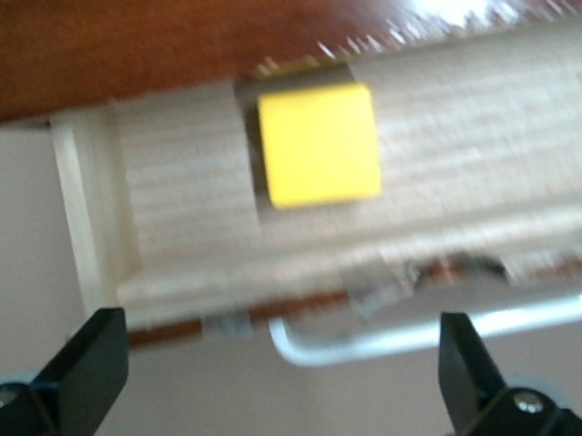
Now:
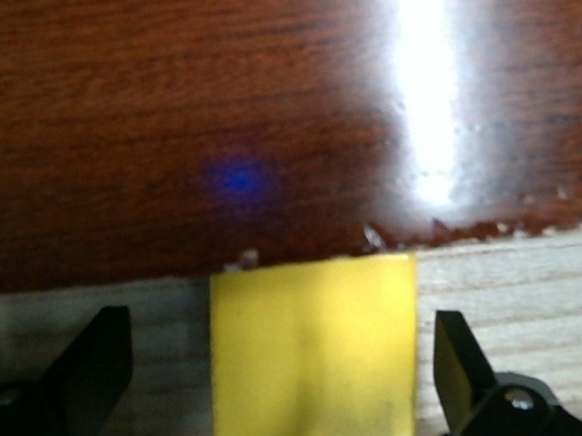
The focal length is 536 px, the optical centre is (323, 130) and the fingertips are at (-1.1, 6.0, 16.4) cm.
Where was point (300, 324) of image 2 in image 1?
[309, 127]
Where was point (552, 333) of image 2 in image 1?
[486, 158]
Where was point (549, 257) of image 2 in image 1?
[476, 106]
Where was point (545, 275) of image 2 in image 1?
[475, 119]
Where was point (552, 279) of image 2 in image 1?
[480, 122]
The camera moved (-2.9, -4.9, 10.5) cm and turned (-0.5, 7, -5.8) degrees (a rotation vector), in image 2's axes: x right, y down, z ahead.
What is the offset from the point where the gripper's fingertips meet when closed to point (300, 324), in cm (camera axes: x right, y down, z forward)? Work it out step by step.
In image 1: (309, 127)
Lens distortion: small
With the camera's turn undone = (309, 127) rotated by (0.5, -7, 5.8) degrees = (244, 118)
Parallax in y = 118 - 324 = -206 px
Pixels from centre = 118 - 130 = -12 px
Depth = (focal length · move down - pixels from centre · move ahead) / parallax = (536 · (-4.9) - (-12) · 10.5) / (-206) = (-2626.4 - (-126)) / (-206) = -2500.4 / (-206) = 12.1 cm
Right of the camera = (x - centre x) · depth / focal length = (300 - 323) · 12.1 / 536 = -0.5 cm
Down from the camera = (y - centre y) · depth / focal length = (324 - 130) · 12.1 / 536 = 4.4 cm
From the fingertips = (right, down, depth) - fingertips = (-0.5, 4.4, 12.1) - (-1.1, 6.0, 16.4) = (0.6, -1.6, -4.3) cm
Is that point where the fingertips would close? no
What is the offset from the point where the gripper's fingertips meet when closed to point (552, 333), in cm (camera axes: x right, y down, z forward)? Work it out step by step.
In image 1: (486, 158)
Lens distortion: small
With the camera's turn undone = (486, 158) rotated by (0.5, -7, 5.8) degrees = (413, 165)
Parallax in y = 165 - 333 = -168 px
Pixels from centre = 165 - 130 = 35 px
Depth = (focal length · move down - pixels from centre · move ahead) / parallax = (536 · (-4.9) - 35 · 10.5) / (-168) = (-2626.4 - 367.5) / (-168) = -2993.9 / (-168) = 17.8 cm
Right of the camera = (x - centre x) · depth / focal length = (552 - 323) · 17.8 / 536 = 7.6 cm
Down from the camera = (y - centre y) · depth / focal length = (333 - 130) · 17.8 / 536 = 6.7 cm
From the fingertips = (right, down, depth) - fingertips = (7.6, 6.7, 17.8) - (-1.1, 6.0, 16.4) = (8.7, 0.7, 1.4) cm
Is that point where the fingertips would close? no
